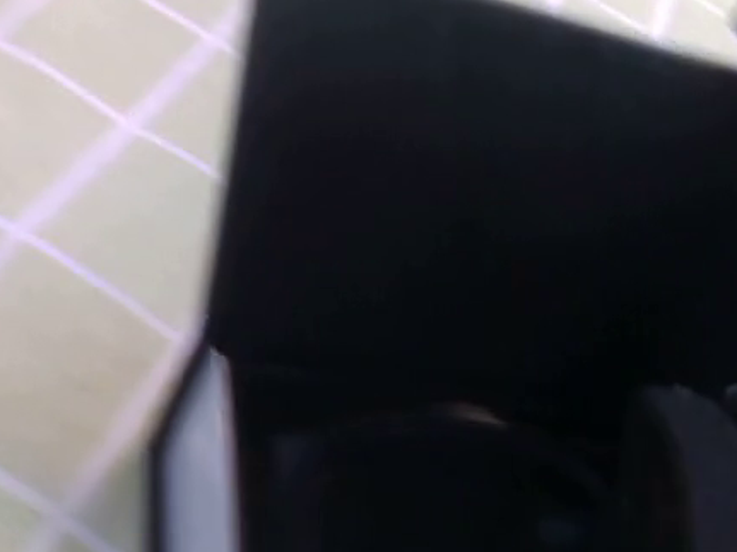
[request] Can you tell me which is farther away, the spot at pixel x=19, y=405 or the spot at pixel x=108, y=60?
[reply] the spot at pixel x=108, y=60
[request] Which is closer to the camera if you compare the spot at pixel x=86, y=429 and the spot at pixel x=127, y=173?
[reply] the spot at pixel x=86, y=429
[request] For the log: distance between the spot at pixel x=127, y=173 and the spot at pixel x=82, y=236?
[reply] 2.3 centimetres
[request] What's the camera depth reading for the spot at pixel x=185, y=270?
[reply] 22.3 centimetres
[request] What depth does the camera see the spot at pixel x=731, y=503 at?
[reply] 8.8 centimetres
